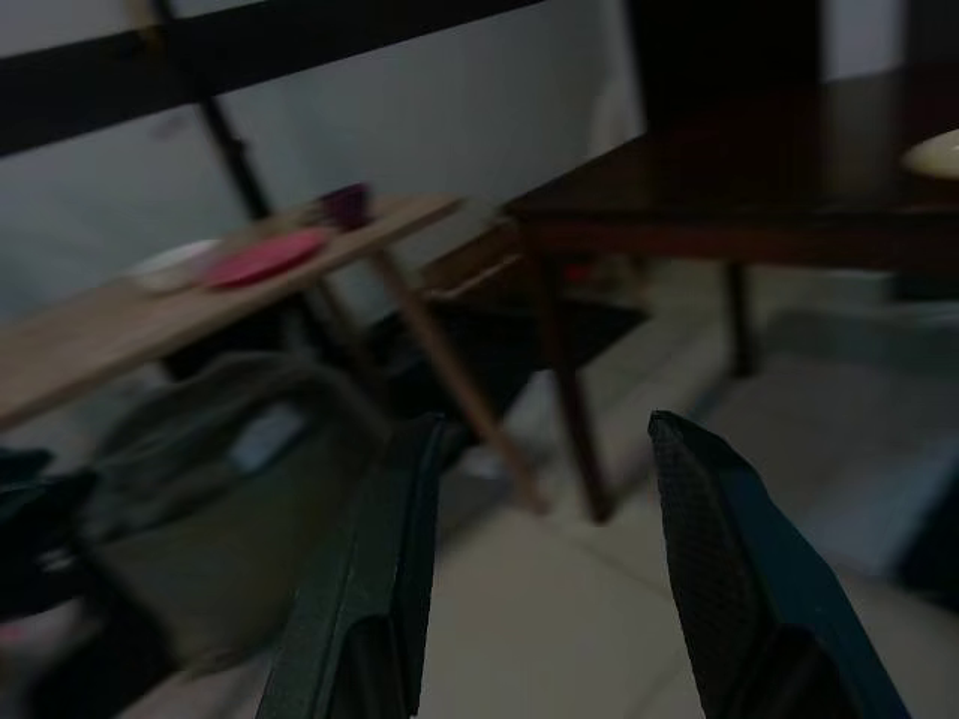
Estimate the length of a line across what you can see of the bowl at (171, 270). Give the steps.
Actual span: about 13.4 cm
Opposite edges: (136, 285), (215, 253)
Apparent span = sqrt((215 - 136)^2 + (285 - 253)^2) = 85 px
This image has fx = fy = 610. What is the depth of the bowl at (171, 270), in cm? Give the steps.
Depth = focal length * actual span / apparent span = 610 * 13.4 / 85 = 96.2 cm
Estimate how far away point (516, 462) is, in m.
1.126
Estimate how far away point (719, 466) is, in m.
0.082
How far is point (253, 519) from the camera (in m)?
0.990
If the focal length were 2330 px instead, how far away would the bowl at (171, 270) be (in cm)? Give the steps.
Depth = focal length * actual span / apparent span = 2330 * 13.4 / 85 = 367.3 cm
